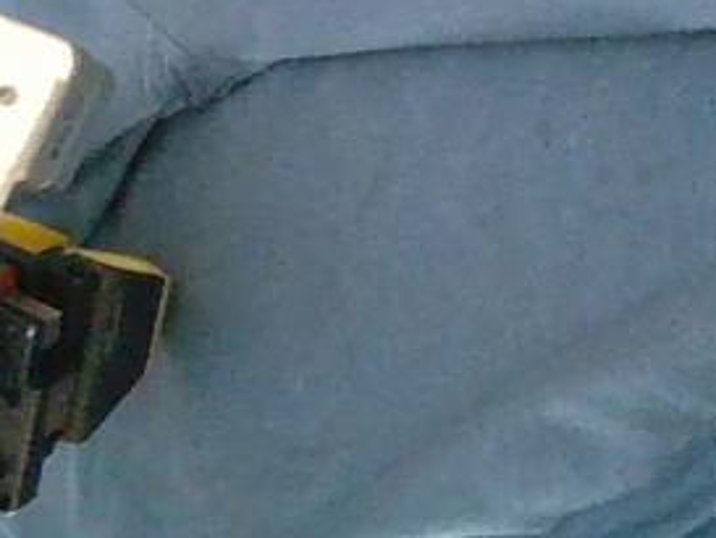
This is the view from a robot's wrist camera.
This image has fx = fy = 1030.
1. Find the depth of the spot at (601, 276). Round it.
Looks like 26 centimeters.
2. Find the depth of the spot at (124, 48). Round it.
Looks like 38 centimeters.
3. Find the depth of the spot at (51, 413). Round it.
Looks like 30 centimeters.
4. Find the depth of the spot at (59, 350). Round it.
Looks like 30 centimeters.
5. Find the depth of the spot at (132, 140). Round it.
Looks like 38 centimeters.
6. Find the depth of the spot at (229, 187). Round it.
Looks like 35 centimeters.
